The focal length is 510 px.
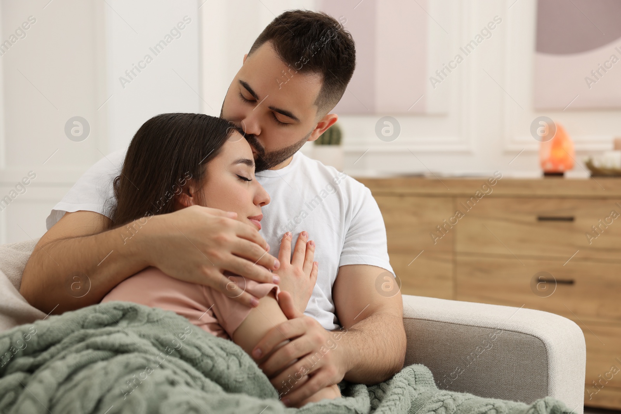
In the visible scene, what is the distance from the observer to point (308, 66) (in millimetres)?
1292

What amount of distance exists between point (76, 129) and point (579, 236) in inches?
98.3

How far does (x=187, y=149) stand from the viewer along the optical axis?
40.3 inches

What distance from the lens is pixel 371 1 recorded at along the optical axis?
2.89m

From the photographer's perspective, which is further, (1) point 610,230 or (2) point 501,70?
(2) point 501,70

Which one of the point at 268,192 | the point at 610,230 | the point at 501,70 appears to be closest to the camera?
the point at 268,192

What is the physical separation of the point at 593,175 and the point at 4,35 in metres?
3.08

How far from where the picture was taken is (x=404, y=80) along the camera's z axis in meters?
2.88

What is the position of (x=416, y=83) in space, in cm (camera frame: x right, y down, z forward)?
(60, -70, 286)

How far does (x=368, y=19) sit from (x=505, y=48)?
0.77 meters

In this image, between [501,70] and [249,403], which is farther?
[501,70]

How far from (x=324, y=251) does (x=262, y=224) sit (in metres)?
0.17

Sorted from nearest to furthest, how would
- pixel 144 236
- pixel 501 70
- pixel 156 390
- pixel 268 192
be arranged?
pixel 156 390, pixel 144 236, pixel 268 192, pixel 501 70

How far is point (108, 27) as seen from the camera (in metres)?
2.65

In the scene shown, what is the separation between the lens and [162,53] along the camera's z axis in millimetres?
2791

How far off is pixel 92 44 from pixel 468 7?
203 centimetres

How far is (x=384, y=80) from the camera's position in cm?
292

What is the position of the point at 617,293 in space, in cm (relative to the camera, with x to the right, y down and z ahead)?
(130, 36, 213)

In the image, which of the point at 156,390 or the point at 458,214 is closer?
the point at 156,390

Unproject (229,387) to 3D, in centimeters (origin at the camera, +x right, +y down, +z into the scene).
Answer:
(-13, 28, 79)

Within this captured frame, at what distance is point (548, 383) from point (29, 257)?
45.1 inches

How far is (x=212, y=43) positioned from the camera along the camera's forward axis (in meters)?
2.99

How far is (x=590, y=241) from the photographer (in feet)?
7.07
